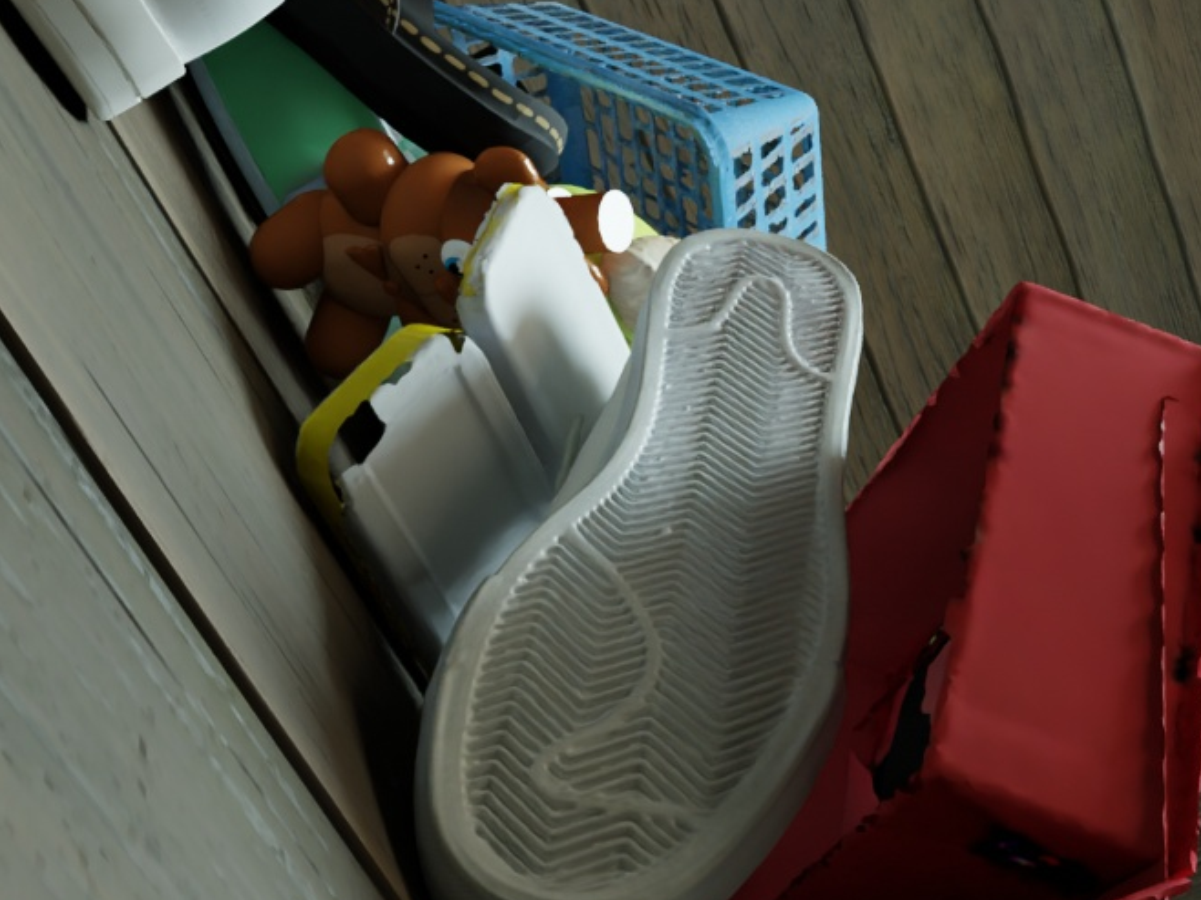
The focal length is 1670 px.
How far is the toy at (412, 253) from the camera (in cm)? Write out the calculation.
Opposite edges: (305, 345), (630, 200)
Actual size ≈ 11.8 cm
Size in pixels = √((630 − 305)² + (345 − 200)²) = 356 px
Distance = focal length × actual size / size in pixels = 1670 × 11.8 / 356 = 55.4 cm
